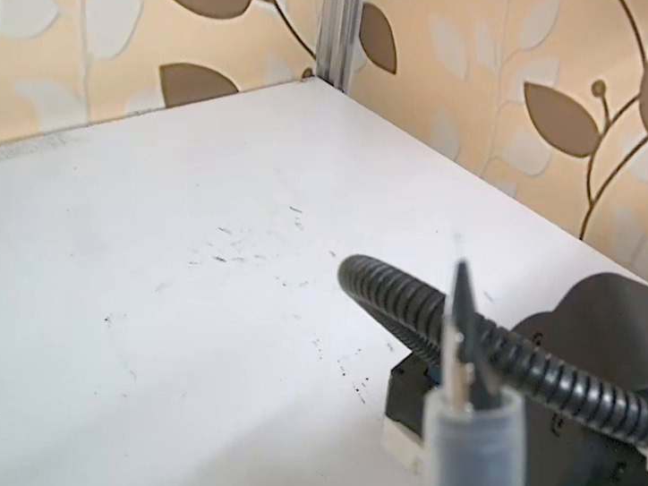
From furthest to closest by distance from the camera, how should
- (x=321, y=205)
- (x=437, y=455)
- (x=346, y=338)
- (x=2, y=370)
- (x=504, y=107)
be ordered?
(x=504, y=107), (x=321, y=205), (x=346, y=338), (x=2, y=370), (x=437, y=455)

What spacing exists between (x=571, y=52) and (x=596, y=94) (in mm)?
51

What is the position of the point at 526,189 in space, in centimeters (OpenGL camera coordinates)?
(25.5, 6.3, -72.0)

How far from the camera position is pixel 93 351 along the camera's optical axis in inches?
16.83

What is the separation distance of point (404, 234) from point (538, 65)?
10.26 inches

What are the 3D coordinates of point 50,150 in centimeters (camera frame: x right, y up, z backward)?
(-22.3, 6.9, -60.4)

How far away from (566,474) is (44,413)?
1.101 feet

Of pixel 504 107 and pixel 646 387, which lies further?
pixel 504 107

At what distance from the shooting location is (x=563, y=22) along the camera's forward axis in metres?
0.630

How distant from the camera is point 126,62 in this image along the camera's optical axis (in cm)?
68.1

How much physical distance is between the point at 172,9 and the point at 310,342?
0.395m

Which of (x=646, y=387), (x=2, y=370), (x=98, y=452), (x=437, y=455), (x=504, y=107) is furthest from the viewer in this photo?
(x=504, y=107)

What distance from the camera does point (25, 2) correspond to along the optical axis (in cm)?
59.8

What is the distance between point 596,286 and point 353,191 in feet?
1.582

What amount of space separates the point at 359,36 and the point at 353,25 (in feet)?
0.054

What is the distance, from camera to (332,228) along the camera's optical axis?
22.39 inches

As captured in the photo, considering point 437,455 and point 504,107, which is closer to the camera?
point 437,455

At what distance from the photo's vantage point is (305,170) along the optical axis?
64.1 centimetres

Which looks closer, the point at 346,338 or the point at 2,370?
the point at 2,370

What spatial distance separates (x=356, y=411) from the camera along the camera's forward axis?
15.91 inches

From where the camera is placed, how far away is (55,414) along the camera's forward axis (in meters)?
0.386

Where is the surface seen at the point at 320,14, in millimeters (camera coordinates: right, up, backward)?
(8, 269, -827)

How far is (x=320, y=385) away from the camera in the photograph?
419 mm
